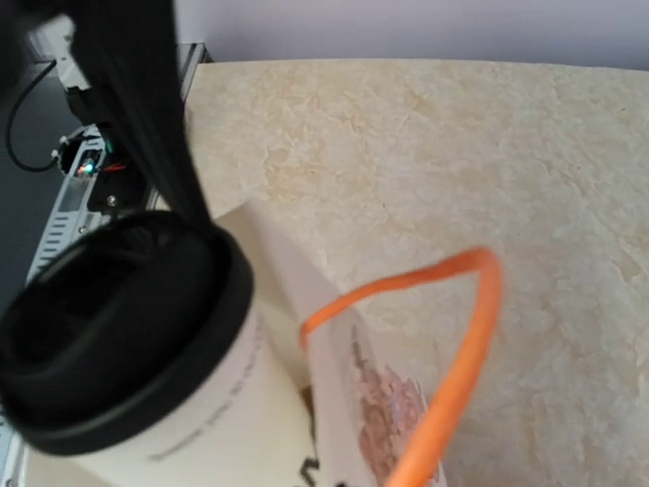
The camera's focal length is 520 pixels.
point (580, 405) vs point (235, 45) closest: point (580, 405)
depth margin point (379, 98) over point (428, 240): 0.123 m
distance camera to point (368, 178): 0.572 m
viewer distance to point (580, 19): 0.668 m
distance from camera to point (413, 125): 0.616 m
